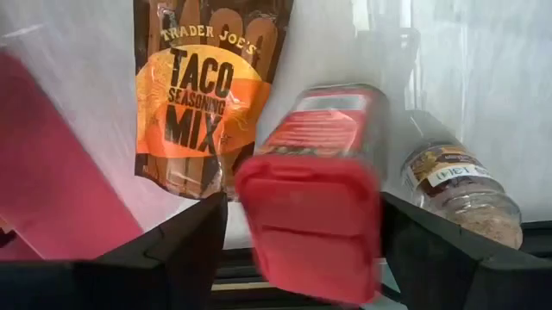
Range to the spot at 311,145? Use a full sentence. The distance between the lens and the spot at 311,145 is 9.5 centimeters.
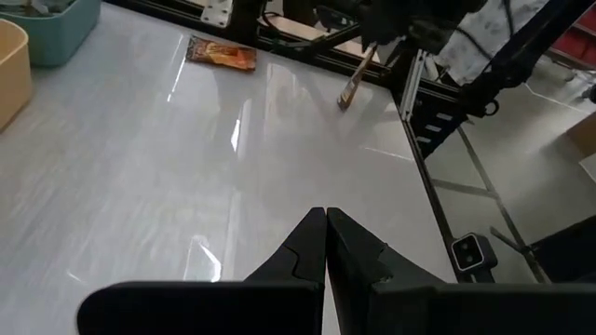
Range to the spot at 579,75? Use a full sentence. The distance between the lens and the spot at 579,75 is 414.0 centimeters.
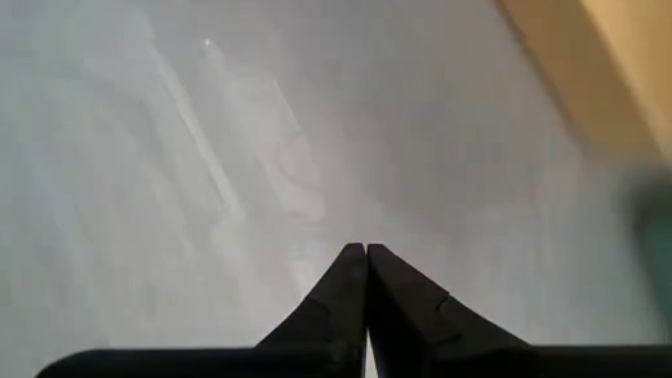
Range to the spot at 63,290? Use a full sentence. The distance between the lens and the spot at 63,290 is 25.9 centimeters.
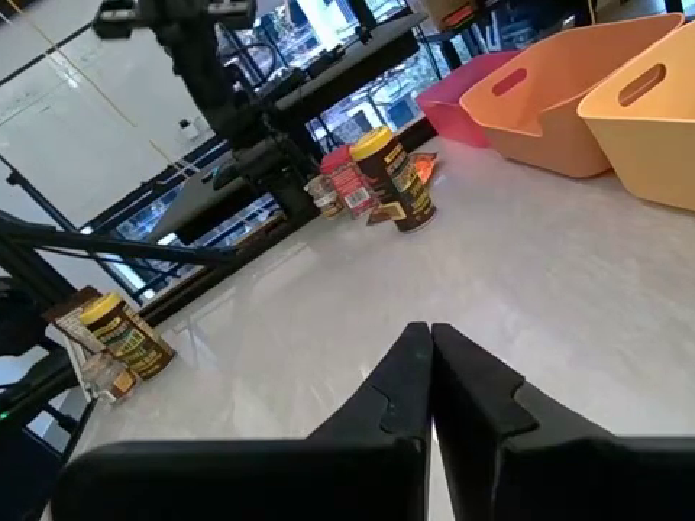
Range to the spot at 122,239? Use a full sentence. The distance between the lens and the spot at 122,239 is 72.8 centimeters.
